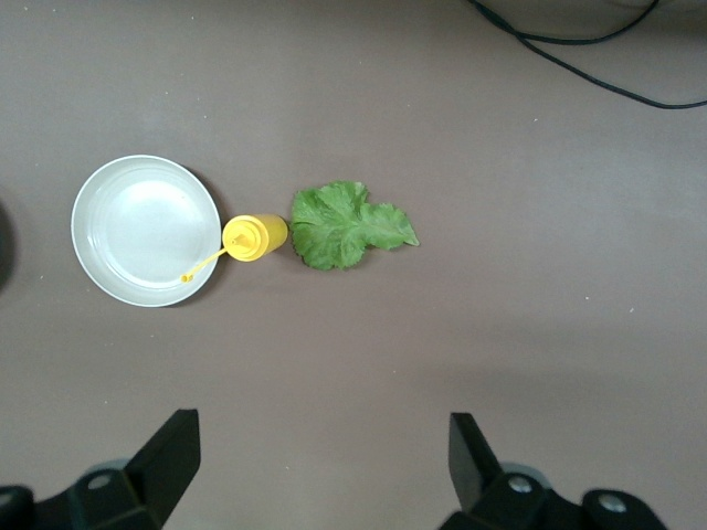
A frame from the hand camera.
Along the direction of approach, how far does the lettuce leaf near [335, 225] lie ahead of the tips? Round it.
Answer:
approx. 41 centimeters
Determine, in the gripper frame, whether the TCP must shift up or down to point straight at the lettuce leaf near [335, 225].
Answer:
up
